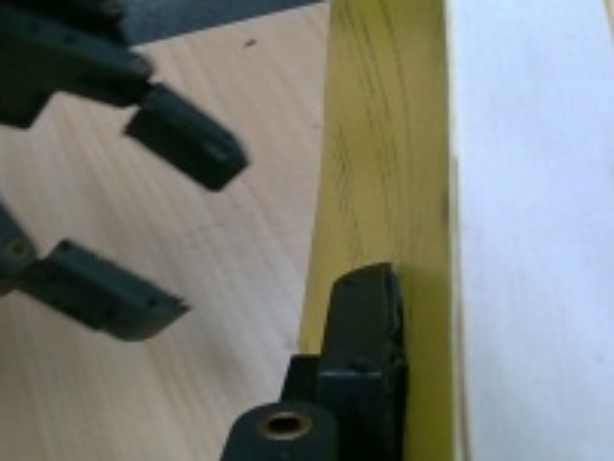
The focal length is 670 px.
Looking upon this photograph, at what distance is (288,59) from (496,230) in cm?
35.1

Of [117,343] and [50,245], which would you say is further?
[50,245]

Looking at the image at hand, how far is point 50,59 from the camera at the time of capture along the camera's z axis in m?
0.22

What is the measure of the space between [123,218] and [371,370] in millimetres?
271

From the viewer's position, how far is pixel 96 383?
0.913 feet

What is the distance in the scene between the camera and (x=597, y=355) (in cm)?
6.1

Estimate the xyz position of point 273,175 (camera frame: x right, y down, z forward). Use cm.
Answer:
(-1.6, -2.8, 34.7)

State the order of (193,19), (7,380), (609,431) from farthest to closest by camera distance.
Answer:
1. (193,19)
2. (7,380)
3. (609,431)

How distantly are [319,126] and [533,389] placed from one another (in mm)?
317

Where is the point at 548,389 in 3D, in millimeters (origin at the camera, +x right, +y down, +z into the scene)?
(23, 15, 59)

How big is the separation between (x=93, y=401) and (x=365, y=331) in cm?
21.5

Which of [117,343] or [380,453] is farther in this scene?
[117,343]

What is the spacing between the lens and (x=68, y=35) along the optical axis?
0.22 m

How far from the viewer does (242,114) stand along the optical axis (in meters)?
0.38

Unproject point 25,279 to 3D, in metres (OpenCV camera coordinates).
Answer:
(-0.073, 0.013, 0.185)

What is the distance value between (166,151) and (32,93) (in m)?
0.04

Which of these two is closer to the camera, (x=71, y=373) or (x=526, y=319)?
(x=526, y=319)

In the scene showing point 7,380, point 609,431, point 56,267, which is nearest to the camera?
point 609,431

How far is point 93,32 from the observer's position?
0.23 meters

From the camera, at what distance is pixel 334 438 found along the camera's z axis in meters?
0.07

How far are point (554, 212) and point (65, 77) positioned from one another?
0.19 m

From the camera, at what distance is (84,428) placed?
266 millimetres

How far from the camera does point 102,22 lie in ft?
0.77
